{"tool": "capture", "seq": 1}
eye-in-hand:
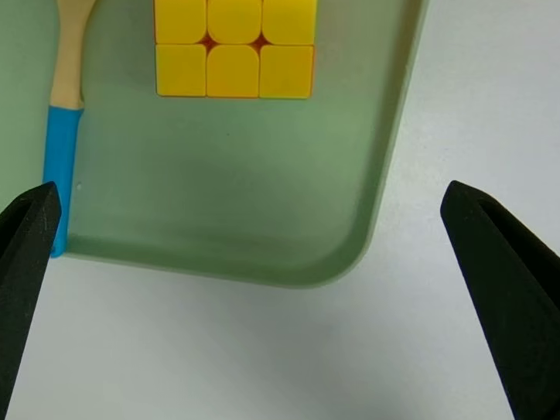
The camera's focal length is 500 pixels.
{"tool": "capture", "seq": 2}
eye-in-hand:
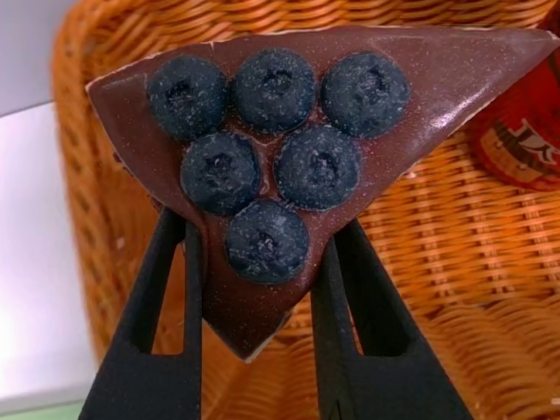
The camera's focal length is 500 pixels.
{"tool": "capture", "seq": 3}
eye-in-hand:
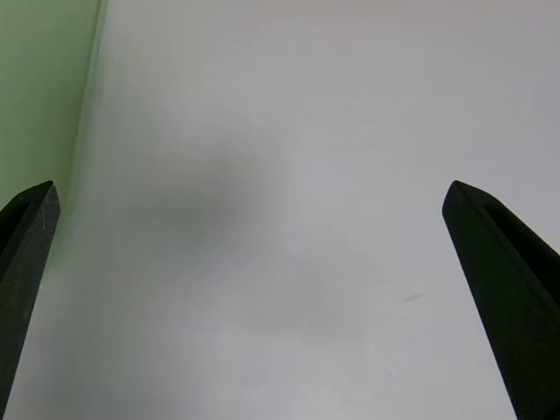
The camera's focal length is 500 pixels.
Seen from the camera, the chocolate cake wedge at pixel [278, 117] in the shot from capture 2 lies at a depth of 3.3 inches.
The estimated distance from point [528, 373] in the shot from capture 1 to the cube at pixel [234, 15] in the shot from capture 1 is 5.3 inches.
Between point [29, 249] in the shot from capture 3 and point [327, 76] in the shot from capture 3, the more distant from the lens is point [327, 76] in the shot from capture 3.
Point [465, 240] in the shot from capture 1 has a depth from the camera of 4.4 inches.
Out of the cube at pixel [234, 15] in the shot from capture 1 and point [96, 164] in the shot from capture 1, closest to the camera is the cube at pixel [234, 15] in the shot from capture 1.
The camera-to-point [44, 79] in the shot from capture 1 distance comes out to 9.0 inches.
